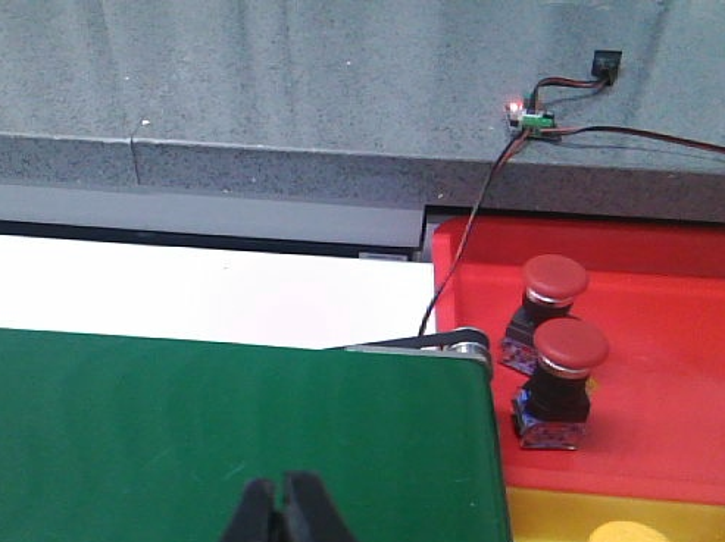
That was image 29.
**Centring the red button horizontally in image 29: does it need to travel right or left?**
left

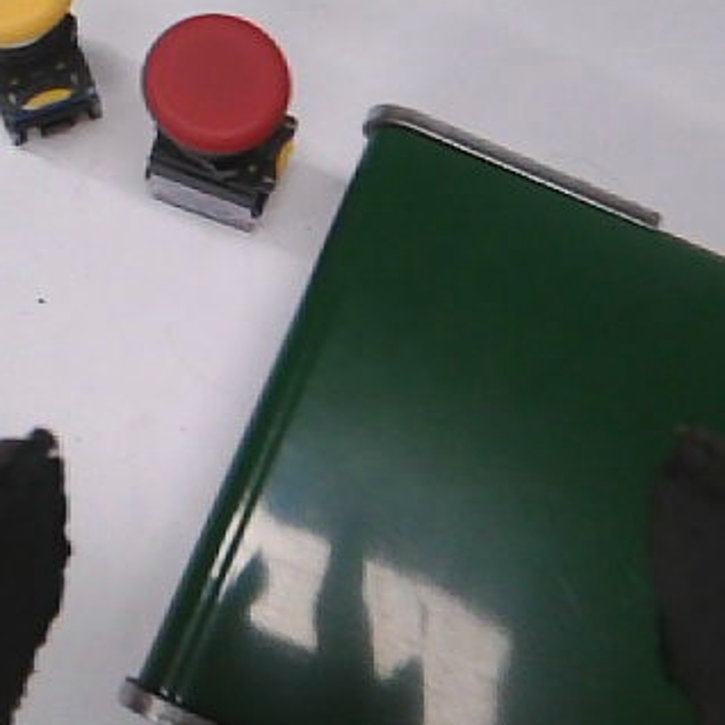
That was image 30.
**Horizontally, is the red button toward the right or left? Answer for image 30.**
left

